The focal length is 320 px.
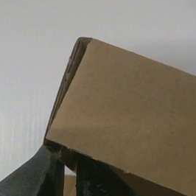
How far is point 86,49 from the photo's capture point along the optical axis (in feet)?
0.258

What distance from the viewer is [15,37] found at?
236 mm

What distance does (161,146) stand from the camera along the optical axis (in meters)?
0.072

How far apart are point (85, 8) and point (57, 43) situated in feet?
0.125

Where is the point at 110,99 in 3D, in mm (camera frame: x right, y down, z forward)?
(3, 0, 75)

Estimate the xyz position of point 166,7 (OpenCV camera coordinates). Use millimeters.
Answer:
(53, -71, 252)

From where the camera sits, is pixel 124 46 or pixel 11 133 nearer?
pixel 11 133

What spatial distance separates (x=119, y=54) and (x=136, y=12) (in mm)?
182

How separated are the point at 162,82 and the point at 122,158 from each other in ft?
0.067

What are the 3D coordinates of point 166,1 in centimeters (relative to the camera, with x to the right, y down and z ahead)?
(5.4, -7.7, 25.5)

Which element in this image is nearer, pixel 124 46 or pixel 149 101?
pixel 149 101

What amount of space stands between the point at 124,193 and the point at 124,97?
0.96 inches

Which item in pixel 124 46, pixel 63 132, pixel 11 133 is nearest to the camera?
pixel 63 132

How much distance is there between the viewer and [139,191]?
2.99 inches

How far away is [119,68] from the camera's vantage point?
0.254 ft

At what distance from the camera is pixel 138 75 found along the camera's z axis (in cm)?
7.7

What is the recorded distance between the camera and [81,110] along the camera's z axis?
74 millimetres

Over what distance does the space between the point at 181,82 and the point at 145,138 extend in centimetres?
1.6

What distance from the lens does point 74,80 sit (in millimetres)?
75

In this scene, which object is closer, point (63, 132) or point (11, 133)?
point (63, 132)

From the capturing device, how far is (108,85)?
2.98 inches

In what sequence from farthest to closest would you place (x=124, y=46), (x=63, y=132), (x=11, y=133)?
(x=124, y=46)
(x=11, y=133)
(x=63, y=132)

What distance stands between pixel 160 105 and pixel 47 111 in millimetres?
148
